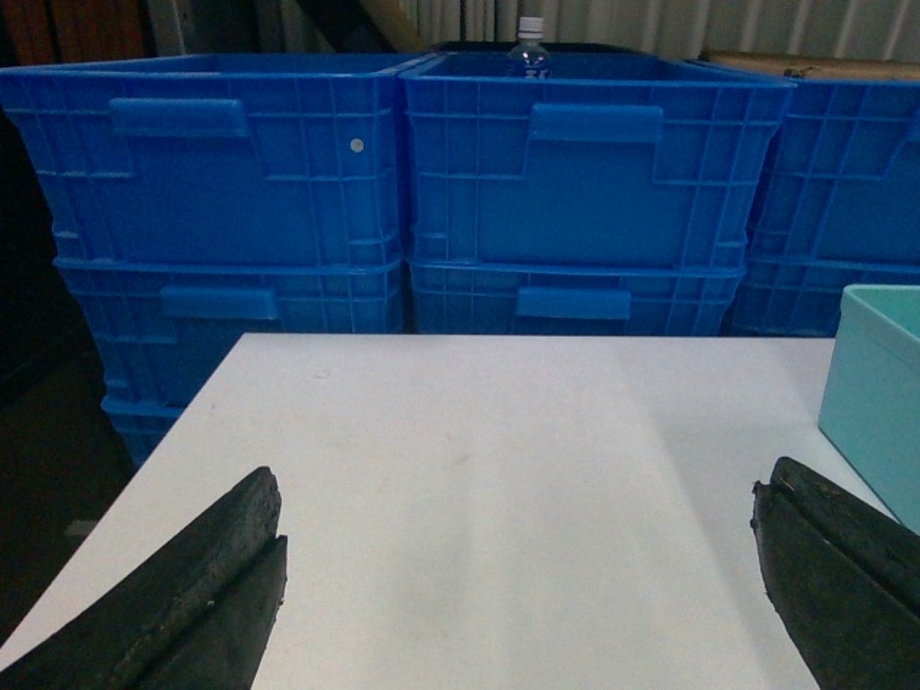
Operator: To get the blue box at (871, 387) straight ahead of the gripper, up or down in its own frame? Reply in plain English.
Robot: In the gripper's own frame, pointing straight at the blue box at (871, 387) requires the gripper to move down.
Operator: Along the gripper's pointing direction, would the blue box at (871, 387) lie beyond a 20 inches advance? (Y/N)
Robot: N
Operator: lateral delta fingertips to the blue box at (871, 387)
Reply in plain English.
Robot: The side-to-side move that centers the gripper on the blue box at (871, 387) is 23.5 centimetres right.
